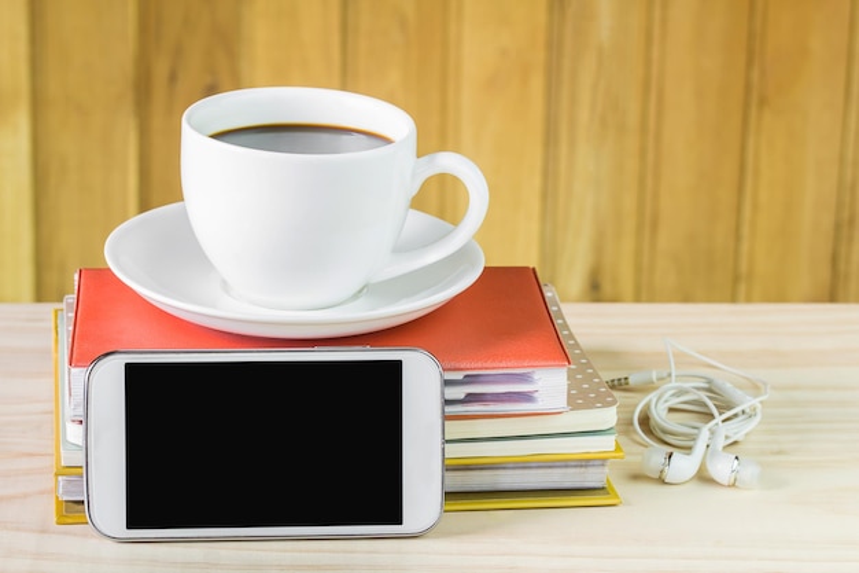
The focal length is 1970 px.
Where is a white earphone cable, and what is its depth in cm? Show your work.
Pixel: (697, 403)
Edge pixels: (637, 406), (767, 396)
Span in pixels = sqrt((767 - 637)^2 + (406 - 396)^2) = 130 px
Actual span ≈ 5.7 cm
Depth = focal length * actual span / span in pixels = 1970 * 5.7 / 130 = 86.4 cm
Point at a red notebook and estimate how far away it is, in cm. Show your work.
Pixel: (443, 333)
Edge pixels: (73, 329), (563, 341)
Span in pixels = sqrt((563 - 73)^2 + (341 - 329)^2) = 490 px
Actual span ≈ 19.6 cm
Depth = focal length * actual span / span in pixels = 1970 * 19.6 / 490 = 78.8 cm
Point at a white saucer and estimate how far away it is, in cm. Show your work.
Pixel: (209, 304)
Edge pixels: (107, 263), (467, 287)
Span in pixels = sqrt((467 - 107)^2 + (287 - 263)^2) = 361 px
Actual span ≈ 14.8 cm
Depth = focal length * actual span / span in pixels = 1970 * 14.8 / 361 = 80.8 cm
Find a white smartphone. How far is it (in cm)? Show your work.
Pixel: (265, 444)
Edge pixels: (87, 447), (443, 441)
Span in pixels = sqrt((443 - 87)^2 + (447 - 441)^2) = 356 px
Actual span ≈ 13.2 cm
Depth = focal length * actual span / span in pixels = 1970 * 13.2 / 356 = 73.0 cm
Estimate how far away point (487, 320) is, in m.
0.81
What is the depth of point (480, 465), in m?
0.77
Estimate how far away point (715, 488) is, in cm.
78.7
